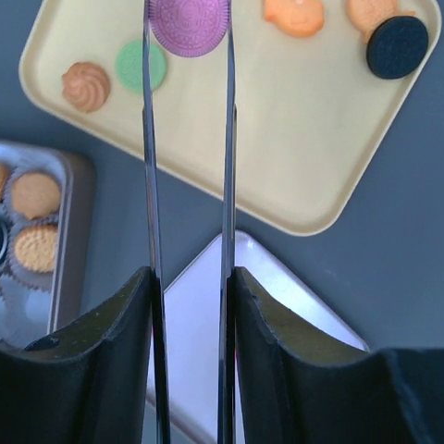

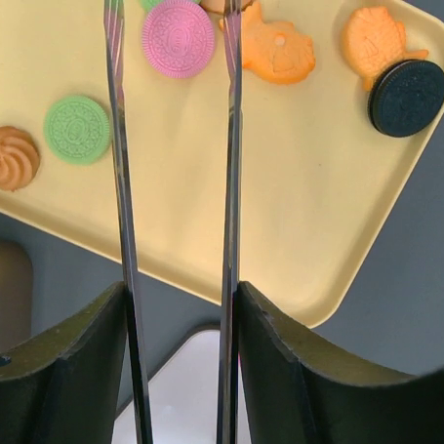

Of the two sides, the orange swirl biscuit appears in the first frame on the left.
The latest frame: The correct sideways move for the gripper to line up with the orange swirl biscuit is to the left.
